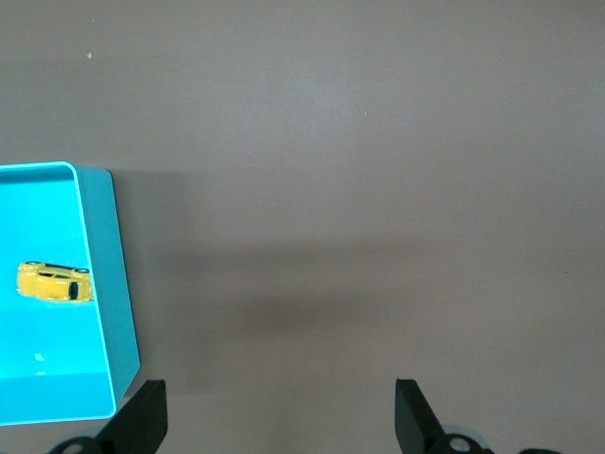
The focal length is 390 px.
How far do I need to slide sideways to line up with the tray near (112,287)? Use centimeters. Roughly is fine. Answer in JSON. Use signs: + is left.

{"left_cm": 24}

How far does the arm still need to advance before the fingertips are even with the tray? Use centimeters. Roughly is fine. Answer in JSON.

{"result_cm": 34}

